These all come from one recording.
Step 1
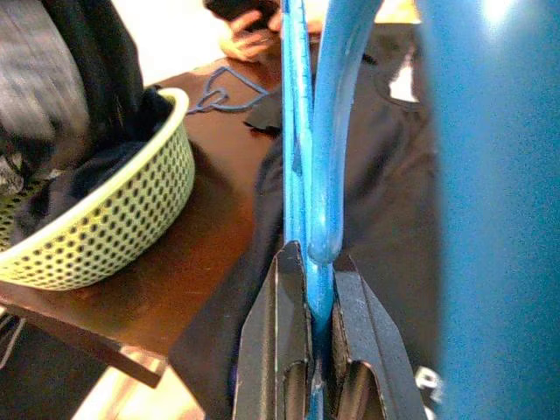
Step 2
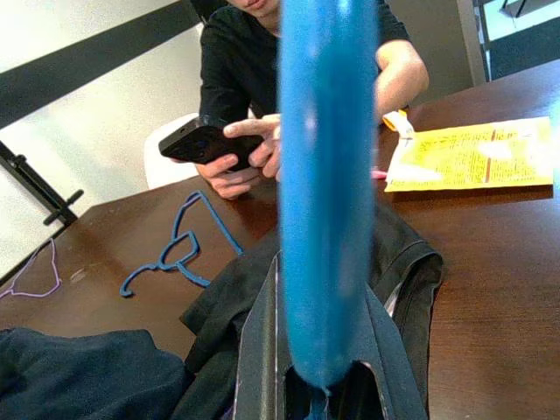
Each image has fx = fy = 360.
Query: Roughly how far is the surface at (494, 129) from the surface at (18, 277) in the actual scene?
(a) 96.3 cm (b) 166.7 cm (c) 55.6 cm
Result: a
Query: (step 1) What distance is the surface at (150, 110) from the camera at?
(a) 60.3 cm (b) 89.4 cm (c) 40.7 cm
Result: c
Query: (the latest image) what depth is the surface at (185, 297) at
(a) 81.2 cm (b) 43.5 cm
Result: b
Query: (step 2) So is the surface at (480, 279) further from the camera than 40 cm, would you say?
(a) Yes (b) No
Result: b
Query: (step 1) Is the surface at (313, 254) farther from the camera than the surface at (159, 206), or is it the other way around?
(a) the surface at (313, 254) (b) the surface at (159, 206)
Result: b
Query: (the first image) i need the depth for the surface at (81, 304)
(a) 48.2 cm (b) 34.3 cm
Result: b
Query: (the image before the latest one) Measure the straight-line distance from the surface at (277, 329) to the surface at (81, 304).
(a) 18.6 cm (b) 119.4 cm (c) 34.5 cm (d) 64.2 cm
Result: c
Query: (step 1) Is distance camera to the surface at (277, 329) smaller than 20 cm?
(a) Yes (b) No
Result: a
